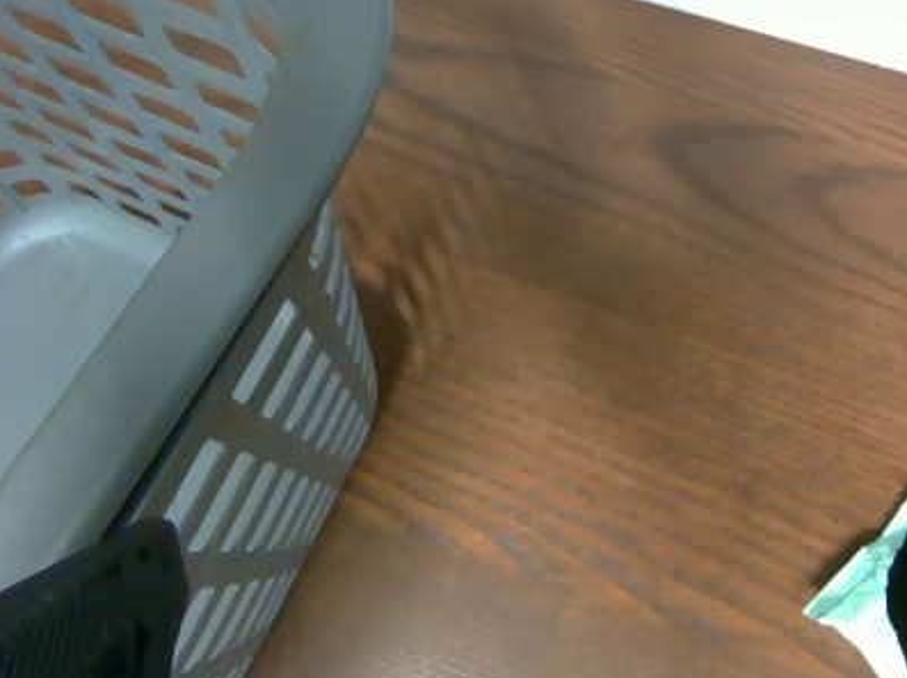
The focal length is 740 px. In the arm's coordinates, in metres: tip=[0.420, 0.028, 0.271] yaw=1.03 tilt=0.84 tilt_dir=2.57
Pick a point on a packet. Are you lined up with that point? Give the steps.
Packet: at (851, 606)
Spot straight below the gripper: (512, 589)
Error right in the picture ≈ 0.156 m
Error up in the picture ≈ -0.007 m
Picture right, in the arm's axes = (cos(yaw), sin(yaw)) = (cos(1.03), sin(1.03)) = (0.515, 0.857)
Picture up, in the arm's axes = (-sin(yaw), cos(yaw)) = (-0.857, 0.515)
Move = error right × picture right + error up × picture up = 0.156 × (0.515, 0.857) + (-0.007) × (-0.857, 0.515) = (0.086, 0.130) m
Target = tip + move = (0.420, 0.028) + (0.086, 0.130) = (0.506, 0.158) m
Length of the move = √(0.086² + 0.130²) = 0.156 m
Lined up (within 0.02 m)? 0.156 ≥ 0.02, so no
